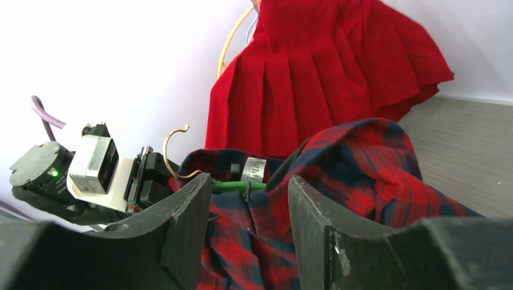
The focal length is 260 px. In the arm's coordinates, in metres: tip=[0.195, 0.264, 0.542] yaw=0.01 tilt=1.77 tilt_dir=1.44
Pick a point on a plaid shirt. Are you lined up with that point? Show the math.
Plaid shirt: at (355, 161)
Spot straight below the gripper: below the picture
Offset right in the picture ~ 0.052 m
Offset up in the picture ~ 0.082 m
Picture right, in the arm's axes = (cos(yaw), sin(yaw)) = (cos(0.01), sin(0.01)) = (1.000, 0.010)
Picture up, in the arm's axes = (-sin(yaw), cos(yaw)) = (-0.010, 1.000)
Move = offset right * picture right + offset up * picture up = 0.052 * (1.000, 0.010) + 0.082 * (-0.010, 1.000) = (0.051, 0.083) m
New position = tip + move = (0.195, 0.264) + (0.051, 0.083) = (0.246, 0.347) m
Length of the move = sqrt(0.051**2 + 0.083**2) = 0.097 m
Lined up (within 0.02 m)? 0.097 >= 0.02, so no
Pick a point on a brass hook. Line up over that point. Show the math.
Brass hook: at (176, 175)
Spot straight below the gripper: below the picture
Offset right in the picture ~ -0.123 m
Offset up in the picture ~ 0.110 m
Picture right, in the arm's axes = (cos(yaw), sin(yaw)) = (cos(0.01), sin(0.01)) = (1.000, 0.010)
Picture up, in the arm's axes = (-sin(yaw), cos(yaw)) = (-0.010, 1.000)
Move = offset right * picture right + offset up * picture up = -0.123 * (1.000, 0.010) + 0.110 * (-0.010, 1.000) = (-0.124, 0.109) m
New position = tip + move = (0.195, 0.264) + (-0.124, 0.109) = (0.071, 0.373) m
Length of the move = sqrt((-0.124)**2 + 0.109**2) = 0.165 m
Lined up already (within 0.02 m)? 0.165 >= 0.02, so no
